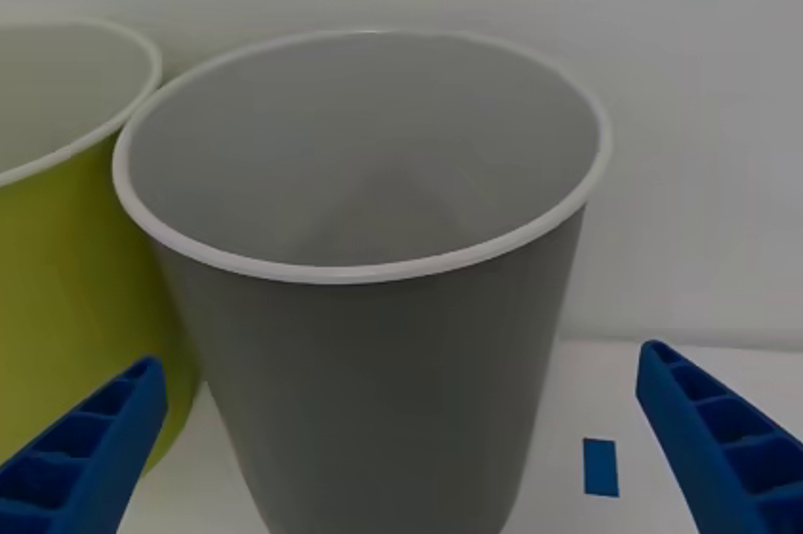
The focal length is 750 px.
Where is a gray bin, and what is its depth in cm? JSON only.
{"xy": [378, 382], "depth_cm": 27.5}
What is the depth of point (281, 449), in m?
0.318
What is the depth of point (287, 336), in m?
0.260
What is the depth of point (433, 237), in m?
0.442
